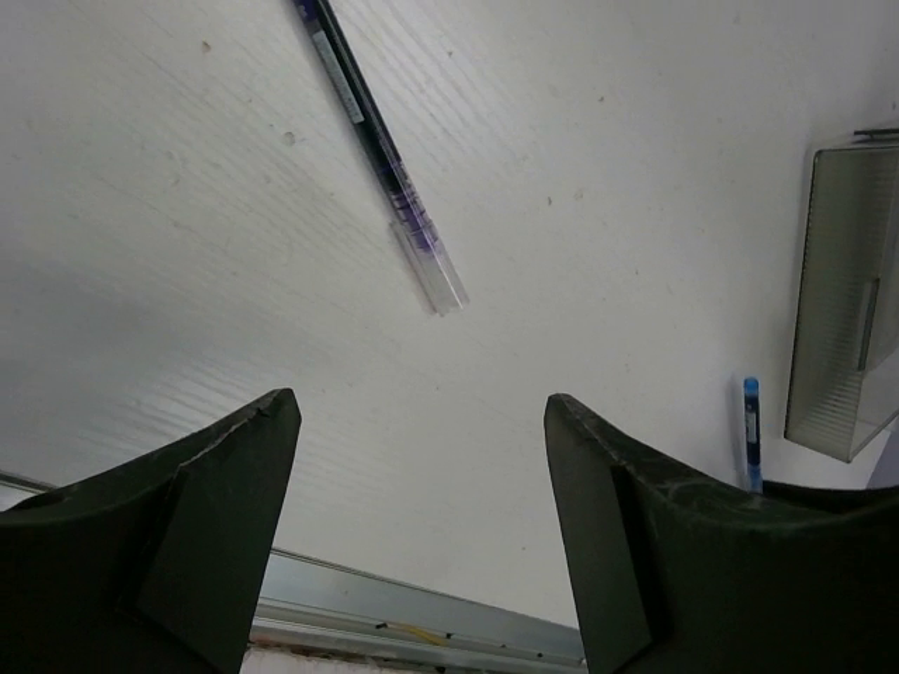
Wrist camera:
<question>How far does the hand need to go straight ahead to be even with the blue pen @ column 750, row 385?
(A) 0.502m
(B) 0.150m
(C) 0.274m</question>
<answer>B</answer>
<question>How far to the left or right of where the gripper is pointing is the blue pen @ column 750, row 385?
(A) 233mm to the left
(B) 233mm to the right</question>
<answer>B</answer>
